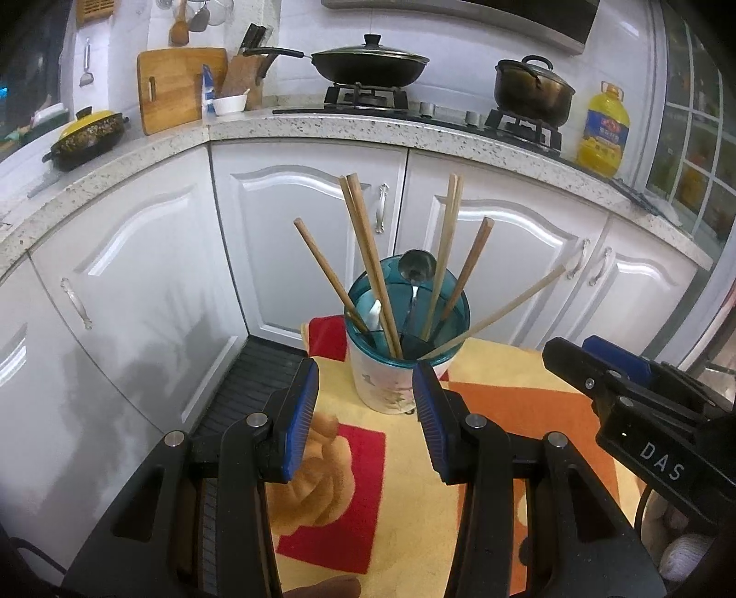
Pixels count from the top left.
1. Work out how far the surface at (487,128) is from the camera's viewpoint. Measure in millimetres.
roughly 616 millimetres
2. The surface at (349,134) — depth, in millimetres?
roughly 437 millimetres
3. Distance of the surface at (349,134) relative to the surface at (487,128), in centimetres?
roughly 44.2 centimetres
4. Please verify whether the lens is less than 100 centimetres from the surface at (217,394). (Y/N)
Y
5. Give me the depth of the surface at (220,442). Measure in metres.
roughly 0.071 metres
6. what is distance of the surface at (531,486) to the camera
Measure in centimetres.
roughly 6.0 centimetres
